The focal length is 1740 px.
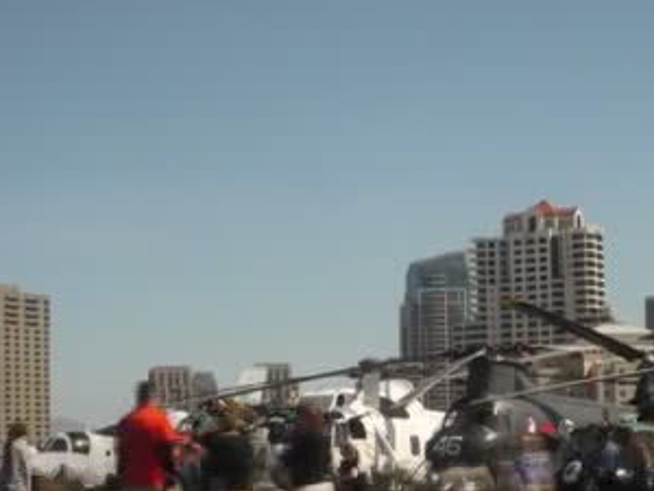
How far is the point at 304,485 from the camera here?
17.3 metres

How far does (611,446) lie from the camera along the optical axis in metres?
34.8

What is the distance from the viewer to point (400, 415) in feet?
144

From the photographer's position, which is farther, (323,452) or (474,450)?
(474,450)

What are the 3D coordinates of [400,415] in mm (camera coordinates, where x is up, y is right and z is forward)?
(-4295, 1844, 43959)

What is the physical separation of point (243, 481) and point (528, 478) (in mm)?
15459

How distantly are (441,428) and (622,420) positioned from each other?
13.8 ft

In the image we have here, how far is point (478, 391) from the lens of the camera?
129 feet

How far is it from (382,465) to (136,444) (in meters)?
27.6

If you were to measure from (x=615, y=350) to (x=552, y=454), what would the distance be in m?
3.82

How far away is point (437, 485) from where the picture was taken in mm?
38401

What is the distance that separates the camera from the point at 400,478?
142 ft

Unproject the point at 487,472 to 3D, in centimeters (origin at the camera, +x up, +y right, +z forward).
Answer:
(-495, 350, 3795)

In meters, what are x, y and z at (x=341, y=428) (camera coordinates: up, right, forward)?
(-4.37, 0.34, 41.54)

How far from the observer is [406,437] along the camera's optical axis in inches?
1780

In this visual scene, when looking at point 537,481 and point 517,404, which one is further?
point 517,404

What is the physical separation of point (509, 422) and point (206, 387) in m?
15.8

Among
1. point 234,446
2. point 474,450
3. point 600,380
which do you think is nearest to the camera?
point 234,446

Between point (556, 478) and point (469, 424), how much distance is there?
10.3 feet

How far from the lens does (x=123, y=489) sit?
16598 millimetres

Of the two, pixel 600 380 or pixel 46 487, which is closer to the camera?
pixel 600 380

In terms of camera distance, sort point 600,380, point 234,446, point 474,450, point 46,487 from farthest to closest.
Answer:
point 46,487 > point 474,450 > point 600,380 > point 234,446

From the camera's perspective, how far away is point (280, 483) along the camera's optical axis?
1512 inches
